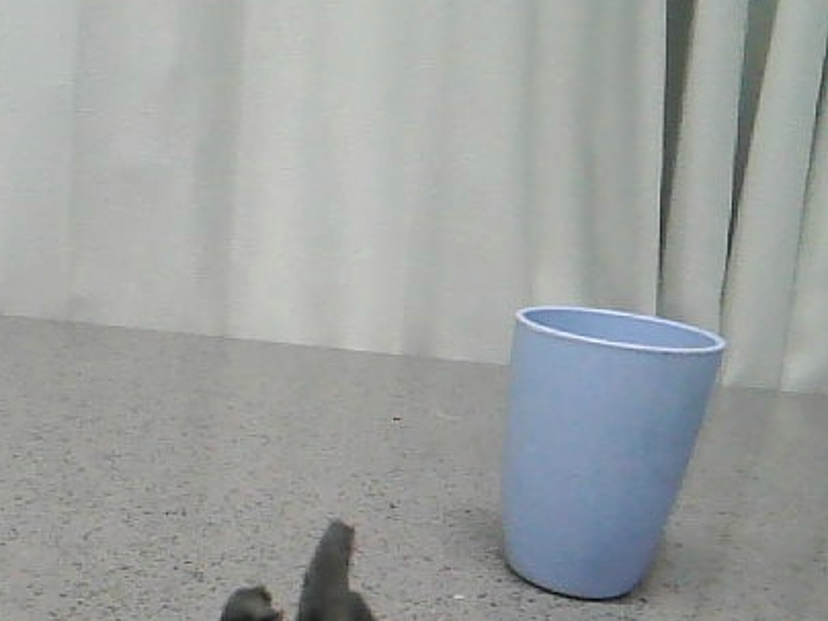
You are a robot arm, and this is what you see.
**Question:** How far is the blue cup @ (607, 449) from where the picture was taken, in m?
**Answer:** Maybe 0.372 m.

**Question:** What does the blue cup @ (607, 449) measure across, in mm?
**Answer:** About 69 mm.

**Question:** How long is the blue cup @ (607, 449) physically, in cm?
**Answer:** close to 12.3 cm

